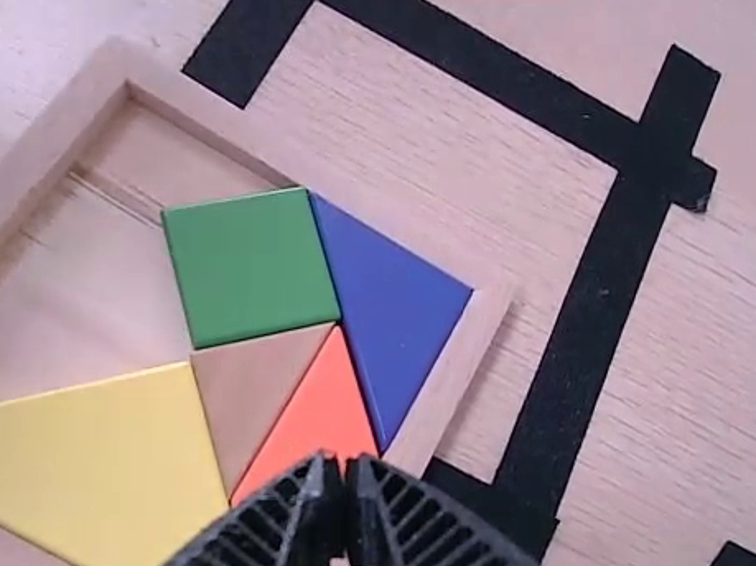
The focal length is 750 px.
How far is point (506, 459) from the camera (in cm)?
19.0
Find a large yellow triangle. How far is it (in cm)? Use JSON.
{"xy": [65, 461], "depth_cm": 16.0}
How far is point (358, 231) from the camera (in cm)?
18.9
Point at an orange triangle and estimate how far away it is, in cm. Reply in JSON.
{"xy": [317, 425], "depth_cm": 17.3}
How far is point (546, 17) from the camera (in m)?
0.228
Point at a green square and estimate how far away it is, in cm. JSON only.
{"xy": [251, 265], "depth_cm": 18.0}
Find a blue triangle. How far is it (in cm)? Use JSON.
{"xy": [386, 305], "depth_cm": 18.6}
